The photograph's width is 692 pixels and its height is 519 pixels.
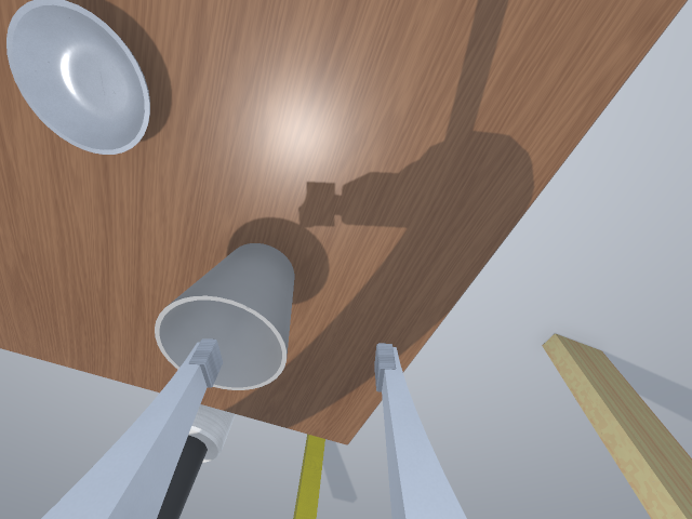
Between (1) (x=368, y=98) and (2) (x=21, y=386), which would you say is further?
(2) (x=21, y=386)

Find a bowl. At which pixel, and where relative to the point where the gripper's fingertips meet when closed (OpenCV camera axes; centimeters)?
[78, 76], offset (-14.8, -16.2, 5.1)

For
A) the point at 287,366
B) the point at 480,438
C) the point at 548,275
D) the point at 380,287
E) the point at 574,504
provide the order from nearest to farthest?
the point at 380,287 < the point at 287,366 < the point at 548,275 < the point at 480,438 < the point at 574,504

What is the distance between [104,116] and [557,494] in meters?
2.530

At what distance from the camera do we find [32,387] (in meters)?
1.543

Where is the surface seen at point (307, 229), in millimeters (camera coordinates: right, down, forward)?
(-31, -24, 251)

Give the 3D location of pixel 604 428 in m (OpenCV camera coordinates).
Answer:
(0.739, 0.483, 0.891)

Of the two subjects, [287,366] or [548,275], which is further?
[548,275]

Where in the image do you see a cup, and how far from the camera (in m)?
[234, 328], 0.257 m

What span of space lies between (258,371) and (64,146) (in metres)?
0.217

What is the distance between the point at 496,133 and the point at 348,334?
0.694ft

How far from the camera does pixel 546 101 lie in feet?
0.640

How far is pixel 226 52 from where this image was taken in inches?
7.55

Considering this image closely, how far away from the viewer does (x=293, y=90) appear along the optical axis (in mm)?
200

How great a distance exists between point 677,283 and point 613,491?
1.445 metres

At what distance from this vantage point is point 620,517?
1.875 m

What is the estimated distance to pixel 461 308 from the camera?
1.130 metres

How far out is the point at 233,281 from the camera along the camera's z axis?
0.648 feet

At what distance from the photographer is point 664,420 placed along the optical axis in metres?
1.384
